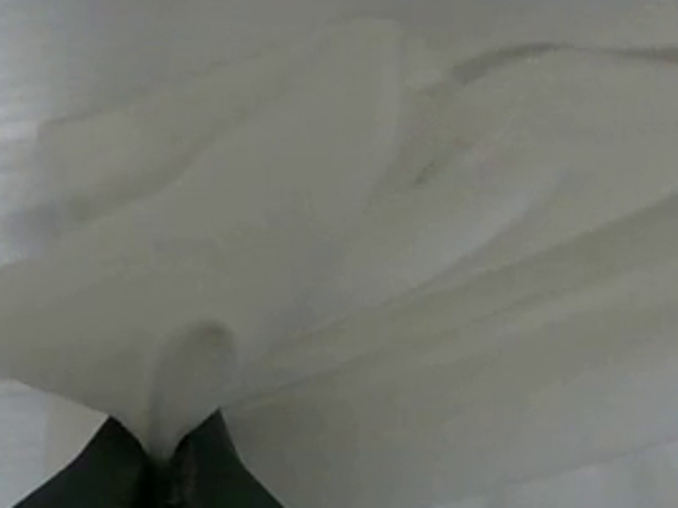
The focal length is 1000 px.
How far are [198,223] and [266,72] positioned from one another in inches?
1.51

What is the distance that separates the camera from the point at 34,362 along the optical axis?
0.228m

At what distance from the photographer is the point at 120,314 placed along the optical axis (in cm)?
22.7

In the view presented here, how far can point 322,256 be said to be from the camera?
23.0 cm

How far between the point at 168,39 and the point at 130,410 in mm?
124

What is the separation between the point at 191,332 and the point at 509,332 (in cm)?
7.5

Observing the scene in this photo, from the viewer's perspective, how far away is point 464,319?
0.778 ft

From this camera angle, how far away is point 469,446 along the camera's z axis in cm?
24.4

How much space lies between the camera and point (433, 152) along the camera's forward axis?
9.26 inches

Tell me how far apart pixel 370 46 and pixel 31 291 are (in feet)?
0.319

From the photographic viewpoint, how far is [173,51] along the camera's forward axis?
0.745 ft

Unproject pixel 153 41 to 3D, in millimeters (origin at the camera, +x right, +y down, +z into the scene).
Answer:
(-43, -49, 226)

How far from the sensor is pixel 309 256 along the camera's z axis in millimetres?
229

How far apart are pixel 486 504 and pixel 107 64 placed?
14.4cm

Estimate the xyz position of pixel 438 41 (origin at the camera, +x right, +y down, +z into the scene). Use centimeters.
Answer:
(2.2, -4.9, 23.7)

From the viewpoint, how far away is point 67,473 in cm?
10.0

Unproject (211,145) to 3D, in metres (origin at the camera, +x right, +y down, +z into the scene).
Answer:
(-0.030, -0.025, 0.229)

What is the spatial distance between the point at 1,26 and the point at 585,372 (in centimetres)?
15.9
